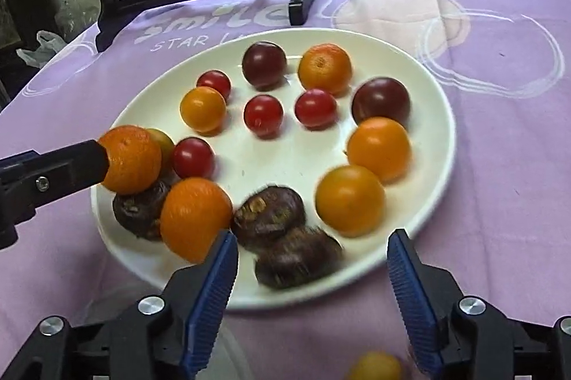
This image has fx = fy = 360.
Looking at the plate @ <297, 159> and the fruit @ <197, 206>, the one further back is the plate.
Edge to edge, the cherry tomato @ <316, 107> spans 3 centimetres.
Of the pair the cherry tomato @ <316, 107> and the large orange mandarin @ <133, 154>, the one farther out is the cherry tomato.
